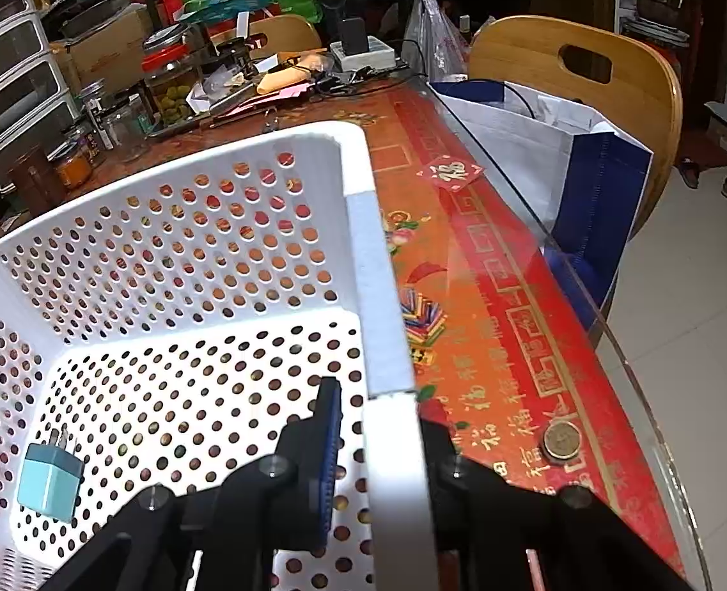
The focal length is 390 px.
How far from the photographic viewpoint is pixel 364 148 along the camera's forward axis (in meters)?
0.15

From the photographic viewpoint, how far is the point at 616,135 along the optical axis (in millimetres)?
398

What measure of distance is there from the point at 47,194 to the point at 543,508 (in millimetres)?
765

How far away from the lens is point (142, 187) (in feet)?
0.59

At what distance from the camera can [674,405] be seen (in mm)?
827

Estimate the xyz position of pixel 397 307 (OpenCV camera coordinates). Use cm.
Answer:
(0.8, 0.3, 9.1)

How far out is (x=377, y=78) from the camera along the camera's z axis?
1.895 feet

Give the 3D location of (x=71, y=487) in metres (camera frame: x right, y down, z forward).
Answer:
(-0.182, 0.121, 0.175)

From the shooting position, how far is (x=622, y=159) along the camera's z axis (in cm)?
39.0

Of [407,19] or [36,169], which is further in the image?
[407,19]

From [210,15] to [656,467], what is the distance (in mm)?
1276

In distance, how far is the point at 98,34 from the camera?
0.71 metres

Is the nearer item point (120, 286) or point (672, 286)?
point (120, 286)

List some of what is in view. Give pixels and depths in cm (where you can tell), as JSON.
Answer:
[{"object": "coin", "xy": [560, 440], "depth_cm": 17.5}, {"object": "light blue charger", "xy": [48, 481]}]

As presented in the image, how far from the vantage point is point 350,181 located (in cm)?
13.1

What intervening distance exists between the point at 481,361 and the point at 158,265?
0.658ft

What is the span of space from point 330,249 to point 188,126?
0.53m

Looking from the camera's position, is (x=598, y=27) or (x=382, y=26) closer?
(x=382, y=26)
